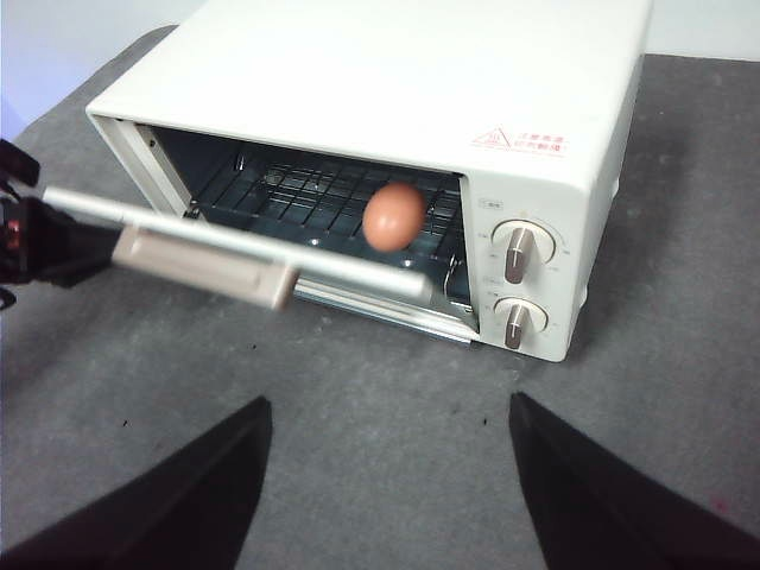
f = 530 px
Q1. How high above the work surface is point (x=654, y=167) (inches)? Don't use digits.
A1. Zero inches

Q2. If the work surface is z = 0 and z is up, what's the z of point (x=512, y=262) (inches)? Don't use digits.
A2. Six inches

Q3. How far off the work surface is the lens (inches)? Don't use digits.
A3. Fifteen inches

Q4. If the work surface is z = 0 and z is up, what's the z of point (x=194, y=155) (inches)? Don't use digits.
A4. Five inches

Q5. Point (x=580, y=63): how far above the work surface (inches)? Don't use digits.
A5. Eight inches

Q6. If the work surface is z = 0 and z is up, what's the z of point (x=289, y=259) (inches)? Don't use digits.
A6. Six inches

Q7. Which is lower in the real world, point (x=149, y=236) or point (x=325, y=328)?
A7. Point (x=325, y=328)

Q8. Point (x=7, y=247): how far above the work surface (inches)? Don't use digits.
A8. Six inches

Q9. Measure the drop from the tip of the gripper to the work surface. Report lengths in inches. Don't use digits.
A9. Eleven inches

